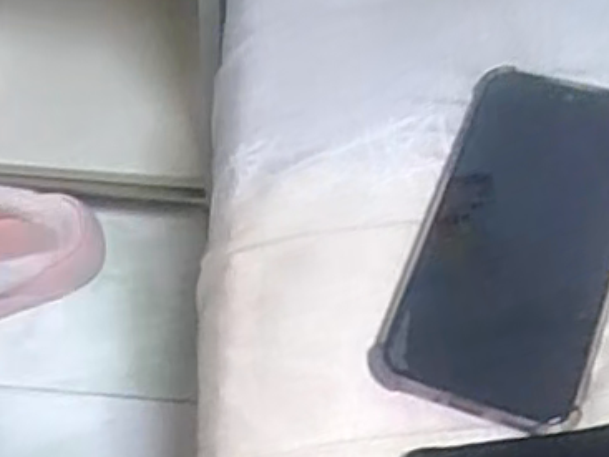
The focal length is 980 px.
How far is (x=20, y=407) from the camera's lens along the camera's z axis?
2.770 feet

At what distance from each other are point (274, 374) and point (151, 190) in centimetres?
55.0

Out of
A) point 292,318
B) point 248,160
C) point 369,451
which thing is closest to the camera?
point 369,451

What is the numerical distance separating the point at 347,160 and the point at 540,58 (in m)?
0.097

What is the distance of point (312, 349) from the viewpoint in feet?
1.316

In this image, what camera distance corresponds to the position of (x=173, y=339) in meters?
0.879

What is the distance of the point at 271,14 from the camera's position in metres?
0.492

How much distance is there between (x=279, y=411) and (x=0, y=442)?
0.514 meters

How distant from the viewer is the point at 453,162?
43.7 centimetres

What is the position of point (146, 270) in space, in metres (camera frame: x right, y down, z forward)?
(-0.151, 0.040, 0.927)

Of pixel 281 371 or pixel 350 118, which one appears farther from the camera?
pixel 350 118

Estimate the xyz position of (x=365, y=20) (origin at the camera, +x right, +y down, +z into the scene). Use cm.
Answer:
(2.9, -10.0, 47.3)

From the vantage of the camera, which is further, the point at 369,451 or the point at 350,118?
the point at 350,118

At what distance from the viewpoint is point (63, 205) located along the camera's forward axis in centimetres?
91.2

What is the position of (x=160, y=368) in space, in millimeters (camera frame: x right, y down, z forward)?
(-128, 124, 861)

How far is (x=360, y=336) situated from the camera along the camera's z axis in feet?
1.310

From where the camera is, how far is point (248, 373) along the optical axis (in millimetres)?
406

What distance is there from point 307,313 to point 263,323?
0.065 ft

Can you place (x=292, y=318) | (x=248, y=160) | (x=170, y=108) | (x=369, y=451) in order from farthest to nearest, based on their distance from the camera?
(x=170, y=108) > (x=248, y=160) > (x=292, y=318) > (x=369, y=451)

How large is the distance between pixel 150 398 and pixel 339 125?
46.7 cm

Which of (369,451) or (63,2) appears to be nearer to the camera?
(369,451)

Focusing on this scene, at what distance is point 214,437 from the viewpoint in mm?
399

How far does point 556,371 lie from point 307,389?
0.095 m
